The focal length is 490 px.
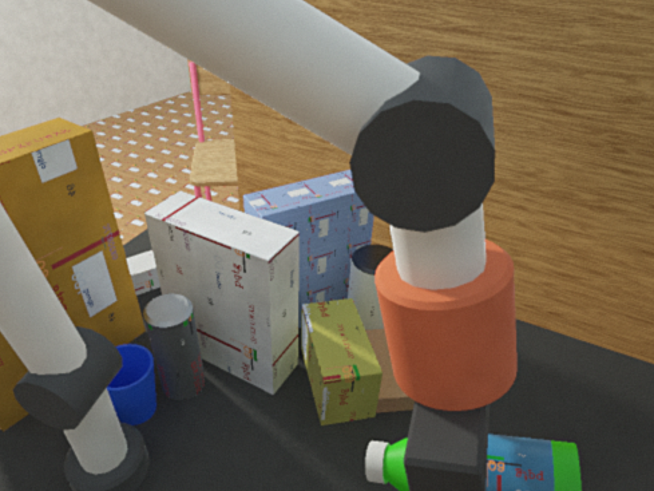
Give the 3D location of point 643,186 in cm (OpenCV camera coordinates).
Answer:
(48.3, -8.8, 77.5)

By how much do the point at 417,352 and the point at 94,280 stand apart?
450 millimetres

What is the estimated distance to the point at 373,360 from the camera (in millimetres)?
546

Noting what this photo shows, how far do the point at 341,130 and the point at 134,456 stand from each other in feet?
1.407

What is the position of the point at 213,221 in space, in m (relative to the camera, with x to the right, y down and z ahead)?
(-0.124, -0.026, 0.528)

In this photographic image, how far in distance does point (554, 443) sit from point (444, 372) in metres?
0.138

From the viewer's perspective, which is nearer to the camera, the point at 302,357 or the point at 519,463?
the point at 519,463

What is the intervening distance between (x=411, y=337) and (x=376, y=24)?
702 mm

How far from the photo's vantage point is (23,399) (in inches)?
15.41

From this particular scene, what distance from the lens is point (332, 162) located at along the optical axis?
1.001m

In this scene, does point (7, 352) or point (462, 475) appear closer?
point (462, 475)

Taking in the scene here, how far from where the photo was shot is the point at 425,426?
10.72 inches

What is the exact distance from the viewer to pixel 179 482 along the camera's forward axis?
500 millimetres

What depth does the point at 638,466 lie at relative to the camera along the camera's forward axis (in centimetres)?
54.6

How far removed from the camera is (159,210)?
54.1 centimetres

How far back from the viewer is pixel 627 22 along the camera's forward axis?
68.5cm

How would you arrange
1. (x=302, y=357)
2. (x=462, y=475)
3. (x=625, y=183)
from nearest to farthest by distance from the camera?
(x=462, y=475) < (x=302, y=357) < (x=625, y=183)
